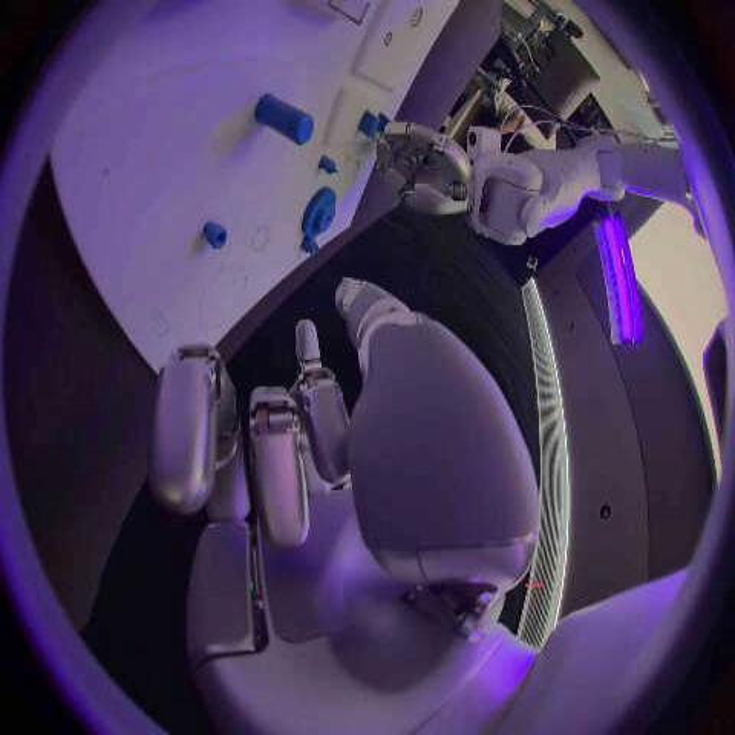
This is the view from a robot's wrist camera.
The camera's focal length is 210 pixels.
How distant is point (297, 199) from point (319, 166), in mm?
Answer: 39
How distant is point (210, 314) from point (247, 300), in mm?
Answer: 59
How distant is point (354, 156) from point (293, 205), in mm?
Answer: 115
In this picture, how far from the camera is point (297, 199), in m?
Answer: 0.194
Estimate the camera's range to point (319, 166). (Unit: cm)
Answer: 18.3
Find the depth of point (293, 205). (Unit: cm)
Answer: 19.4
